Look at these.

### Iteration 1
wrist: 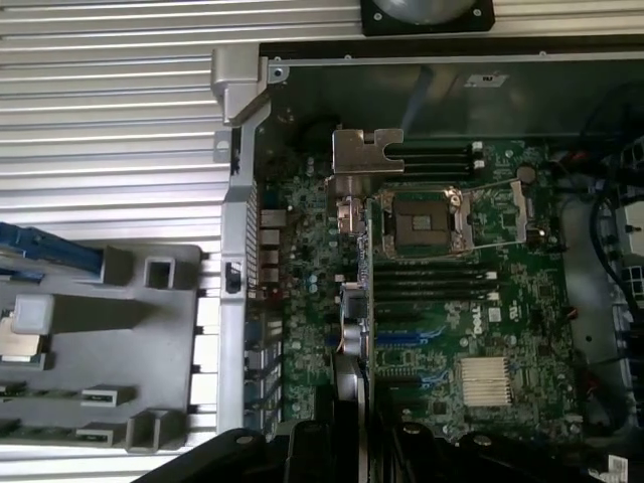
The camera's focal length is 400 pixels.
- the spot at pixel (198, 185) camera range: 43.8cm
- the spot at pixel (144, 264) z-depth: 38.2cm
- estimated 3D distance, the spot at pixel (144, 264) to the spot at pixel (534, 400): 39.6cm
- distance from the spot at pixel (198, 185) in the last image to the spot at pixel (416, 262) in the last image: 25.1cm
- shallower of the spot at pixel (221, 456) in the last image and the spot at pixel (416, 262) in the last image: the spot at pixel (221, 456) in the last image

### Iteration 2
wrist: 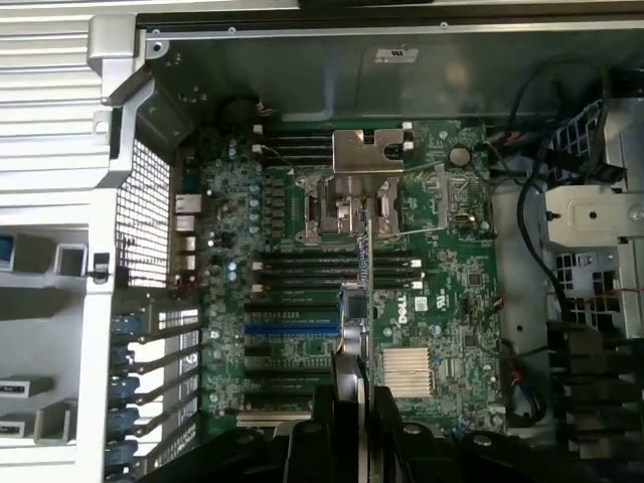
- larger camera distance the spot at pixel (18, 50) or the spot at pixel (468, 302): the spot at pixel (18, 50)
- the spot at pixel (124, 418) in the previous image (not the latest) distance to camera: 39.0cm
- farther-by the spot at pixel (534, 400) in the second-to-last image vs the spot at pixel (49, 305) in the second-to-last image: 10.2cm
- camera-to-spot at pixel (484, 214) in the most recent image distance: 38.7cm
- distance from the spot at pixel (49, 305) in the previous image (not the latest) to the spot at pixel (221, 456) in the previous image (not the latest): 24.9cm
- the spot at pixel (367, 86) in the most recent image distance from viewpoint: 34.2cm
